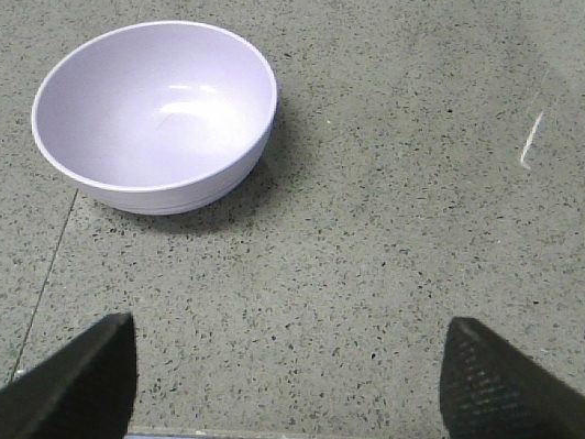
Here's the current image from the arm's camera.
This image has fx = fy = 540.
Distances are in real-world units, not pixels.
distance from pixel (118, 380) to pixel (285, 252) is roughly 21.1 cm
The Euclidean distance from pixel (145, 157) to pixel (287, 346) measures 15.0 cm.
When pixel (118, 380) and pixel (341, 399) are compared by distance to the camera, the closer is pixel (118, 380).
